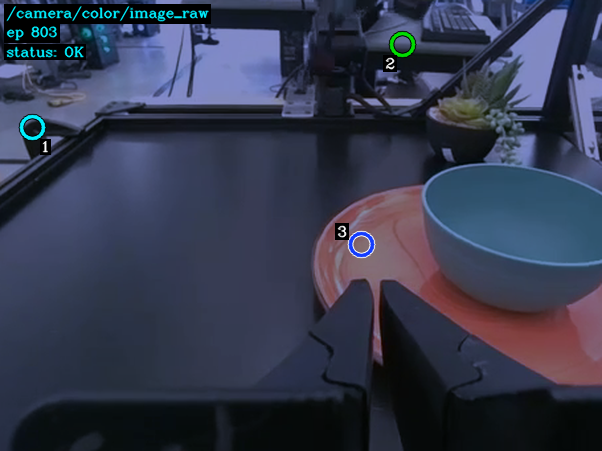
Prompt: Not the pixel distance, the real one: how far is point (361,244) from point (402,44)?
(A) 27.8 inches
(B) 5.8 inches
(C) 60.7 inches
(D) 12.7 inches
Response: A

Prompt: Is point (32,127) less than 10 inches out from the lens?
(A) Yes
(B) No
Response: B

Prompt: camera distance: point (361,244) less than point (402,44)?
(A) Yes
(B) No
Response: A

